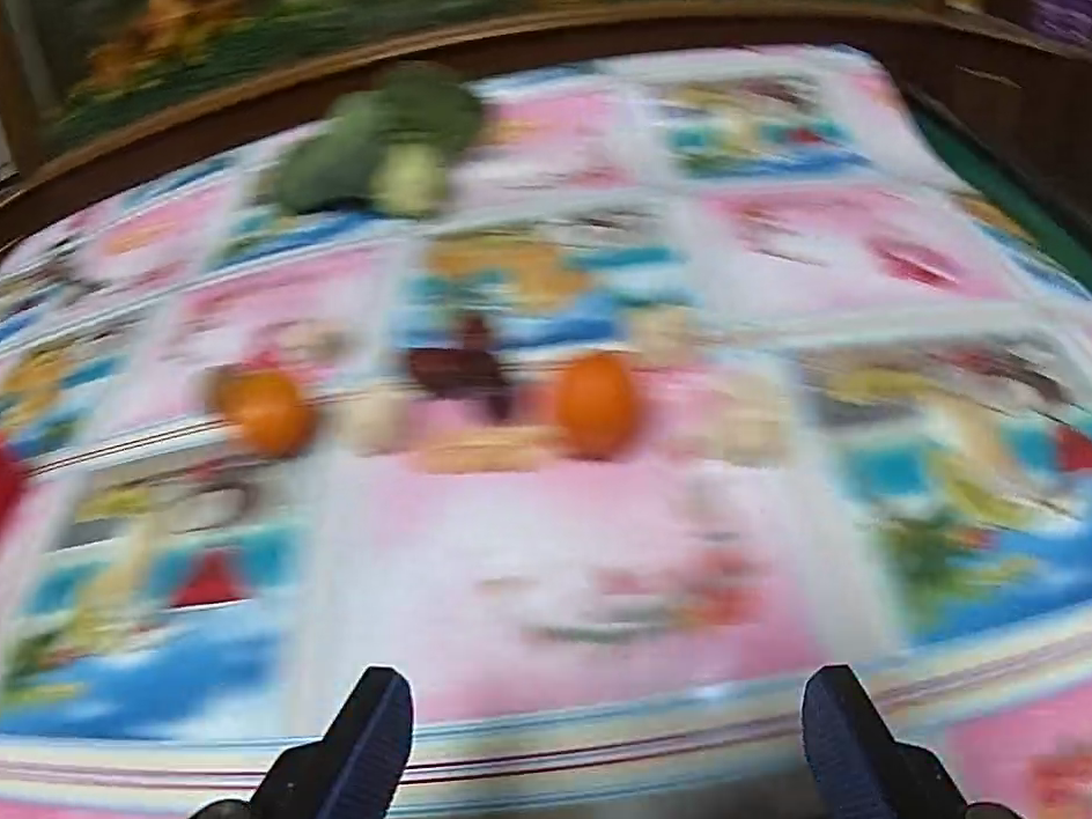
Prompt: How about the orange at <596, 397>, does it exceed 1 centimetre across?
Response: Yes

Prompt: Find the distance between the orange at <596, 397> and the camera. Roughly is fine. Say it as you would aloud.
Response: Twenty centimetres

